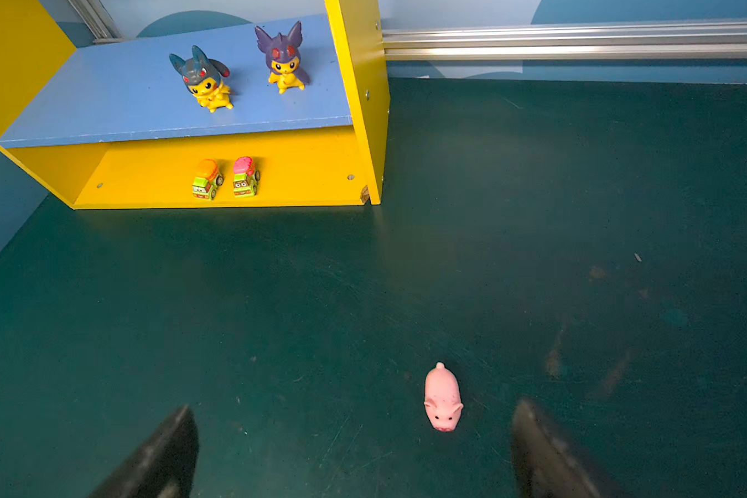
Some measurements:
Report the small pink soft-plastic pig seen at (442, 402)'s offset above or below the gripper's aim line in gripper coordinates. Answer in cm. Move 19.8 cm down.
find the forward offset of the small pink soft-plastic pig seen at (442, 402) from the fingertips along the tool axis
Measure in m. Roughly 0.166 m ahead of the tips.
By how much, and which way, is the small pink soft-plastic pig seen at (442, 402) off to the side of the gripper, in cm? About 8.8 cm right, I think.
